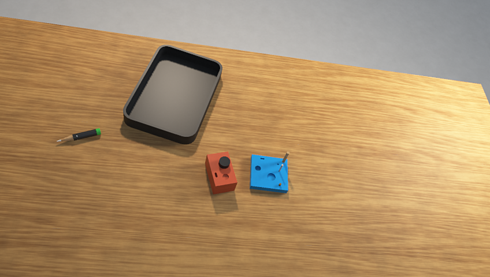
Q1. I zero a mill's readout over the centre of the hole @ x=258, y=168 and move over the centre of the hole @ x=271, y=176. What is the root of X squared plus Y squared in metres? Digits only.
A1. 0.04

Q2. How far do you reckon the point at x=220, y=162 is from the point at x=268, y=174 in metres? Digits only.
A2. 0.15

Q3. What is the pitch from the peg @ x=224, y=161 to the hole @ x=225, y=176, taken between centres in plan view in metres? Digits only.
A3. 0.04

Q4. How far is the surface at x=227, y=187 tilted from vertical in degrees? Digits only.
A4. 1

